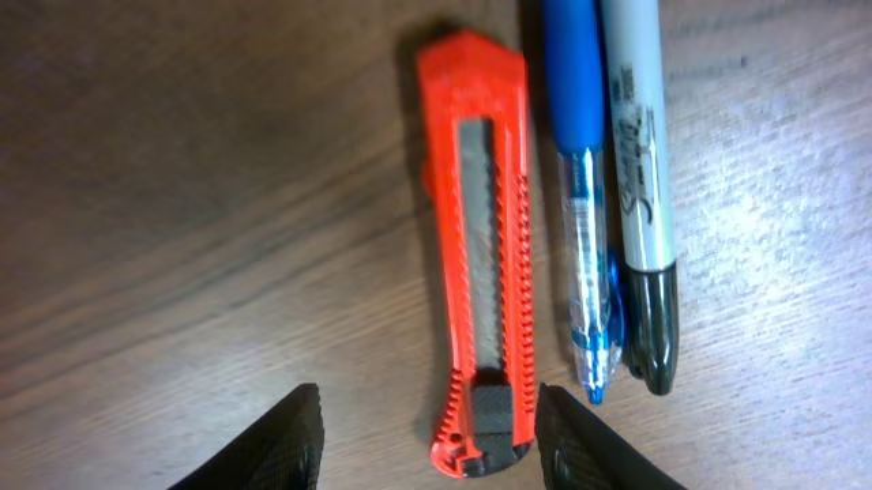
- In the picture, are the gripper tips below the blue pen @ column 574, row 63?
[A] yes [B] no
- [A] yes
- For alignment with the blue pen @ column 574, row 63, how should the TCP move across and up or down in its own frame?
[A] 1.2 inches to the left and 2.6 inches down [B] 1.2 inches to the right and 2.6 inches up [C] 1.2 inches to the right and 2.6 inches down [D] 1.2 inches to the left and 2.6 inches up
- [B] 1.2 inches to the right and 2.6 inches up
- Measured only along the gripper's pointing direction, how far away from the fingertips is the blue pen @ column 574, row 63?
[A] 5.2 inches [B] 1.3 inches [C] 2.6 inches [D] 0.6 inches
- [B] 1.3 inches
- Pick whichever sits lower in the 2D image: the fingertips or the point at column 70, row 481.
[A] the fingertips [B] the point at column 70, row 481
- [B] the point at column 70, row 481
